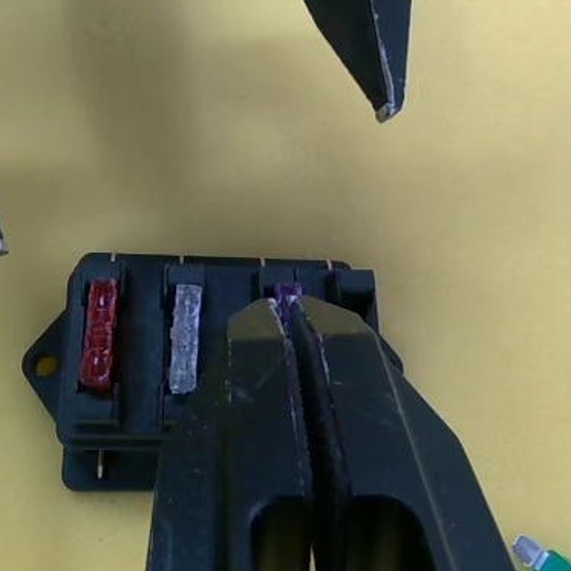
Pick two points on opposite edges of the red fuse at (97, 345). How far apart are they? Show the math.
Real span ~ 2.2 cm
Edges: (95, 391), (102, 279)
Apparent span = sqrt((102 - 95)**2 + (391 - 279)**2) = 112 px
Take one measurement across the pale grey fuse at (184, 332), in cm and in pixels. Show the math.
Real span ~ 2.2 cm
Edges: (181, 393), (188, 284)
Apparent span = sqrt((188 - 181)**2 + (393 - 284)**2) = 109 px
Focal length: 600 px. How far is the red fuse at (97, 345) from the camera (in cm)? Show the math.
Distance = focal length * real span / apparent span = 600 * 2.2 / 112 = 11.8 cm
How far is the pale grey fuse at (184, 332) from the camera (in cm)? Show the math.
Distance = focal length * real span / apparent span = 600 * 2.2 / 109 = 12.1 cm
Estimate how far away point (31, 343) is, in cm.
13.2
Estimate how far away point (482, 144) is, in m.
0.155
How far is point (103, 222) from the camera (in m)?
0.144
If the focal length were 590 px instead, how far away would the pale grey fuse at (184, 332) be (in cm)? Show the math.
Distance = focal length * real span / apparent span = 590 * 2.2 / 109 = 11.9 cm
